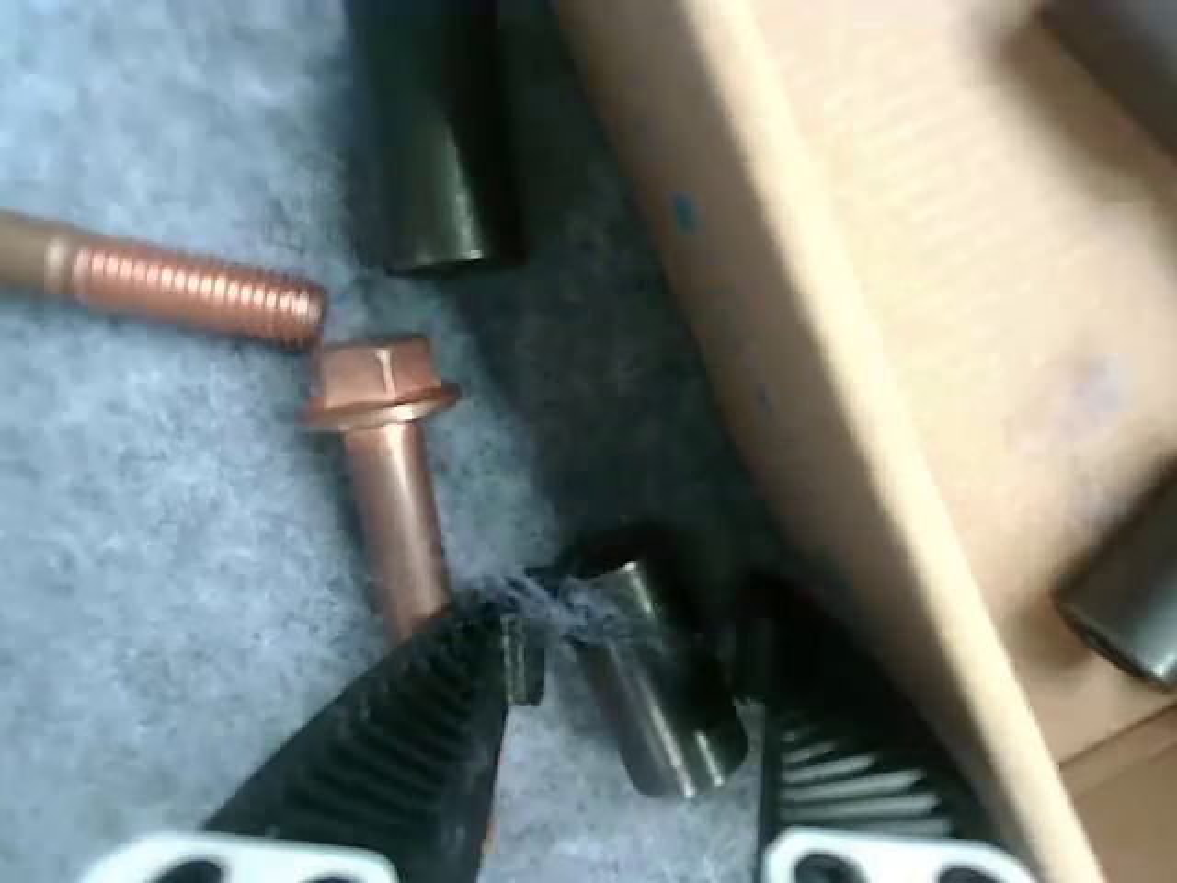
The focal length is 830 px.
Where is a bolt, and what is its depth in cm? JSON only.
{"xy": [381, 387], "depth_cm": 9.7}
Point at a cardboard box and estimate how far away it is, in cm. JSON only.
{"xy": [913, 221], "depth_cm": 11.4}
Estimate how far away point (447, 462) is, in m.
0.113
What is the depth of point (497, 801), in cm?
12.3
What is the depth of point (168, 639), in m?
0.112
